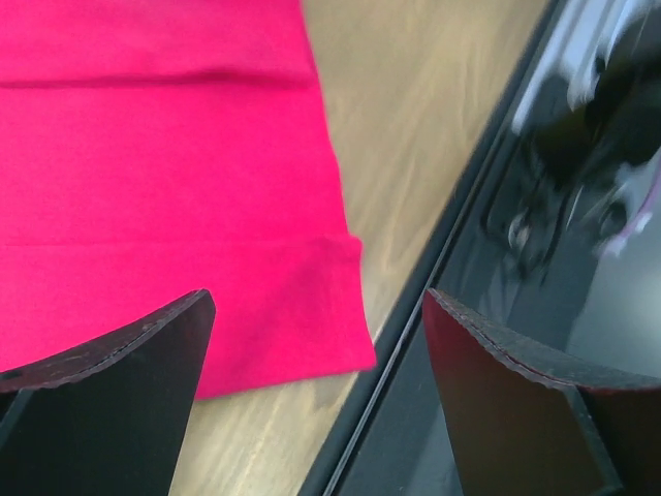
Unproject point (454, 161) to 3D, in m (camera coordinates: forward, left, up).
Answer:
(0.324, -0.098, 0.074)

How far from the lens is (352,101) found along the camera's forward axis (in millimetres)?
304

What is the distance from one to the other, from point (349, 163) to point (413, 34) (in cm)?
14.1

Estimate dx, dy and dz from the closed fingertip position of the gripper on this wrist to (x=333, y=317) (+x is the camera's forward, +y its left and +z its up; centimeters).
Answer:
(11.1, -0.6, -2.5)

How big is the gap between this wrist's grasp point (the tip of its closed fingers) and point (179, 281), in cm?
11.9

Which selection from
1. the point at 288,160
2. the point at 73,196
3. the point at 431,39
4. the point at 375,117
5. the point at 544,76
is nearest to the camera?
the point at 73,196

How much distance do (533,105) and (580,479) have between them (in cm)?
37.7

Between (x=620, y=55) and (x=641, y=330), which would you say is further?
(x=641, y=330)

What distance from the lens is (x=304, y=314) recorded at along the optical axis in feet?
0.836

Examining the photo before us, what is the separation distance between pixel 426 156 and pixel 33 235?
26.3 centimetres

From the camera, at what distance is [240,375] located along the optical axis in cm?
23.4

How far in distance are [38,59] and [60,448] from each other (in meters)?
0.256

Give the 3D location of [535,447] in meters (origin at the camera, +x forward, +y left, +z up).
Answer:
(0.071, -0.036, -0.034)

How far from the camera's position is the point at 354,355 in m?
0.258

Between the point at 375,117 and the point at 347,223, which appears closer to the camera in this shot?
the point at 347,223

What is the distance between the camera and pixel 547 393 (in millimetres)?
66

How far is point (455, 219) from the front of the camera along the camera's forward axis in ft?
1.027

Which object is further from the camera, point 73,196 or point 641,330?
point 641,330

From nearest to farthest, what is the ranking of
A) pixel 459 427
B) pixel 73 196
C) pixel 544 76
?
pixel 459 427, pixel 73 196, pixel 544 76

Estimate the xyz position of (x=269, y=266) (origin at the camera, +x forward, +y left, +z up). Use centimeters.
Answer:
(25.4, 4.0, -0.8)

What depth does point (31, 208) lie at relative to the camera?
21.8 centimetres

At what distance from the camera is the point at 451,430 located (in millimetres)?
120

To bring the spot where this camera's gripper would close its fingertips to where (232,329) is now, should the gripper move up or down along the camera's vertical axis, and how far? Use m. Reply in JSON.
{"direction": "down", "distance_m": 0.028}

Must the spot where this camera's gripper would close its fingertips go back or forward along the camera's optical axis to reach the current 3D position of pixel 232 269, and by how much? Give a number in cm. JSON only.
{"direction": "forward", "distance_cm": 9.7}

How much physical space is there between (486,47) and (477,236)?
0.183 m

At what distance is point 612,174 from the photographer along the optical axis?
0.284 m

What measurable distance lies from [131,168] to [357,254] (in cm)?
15.1
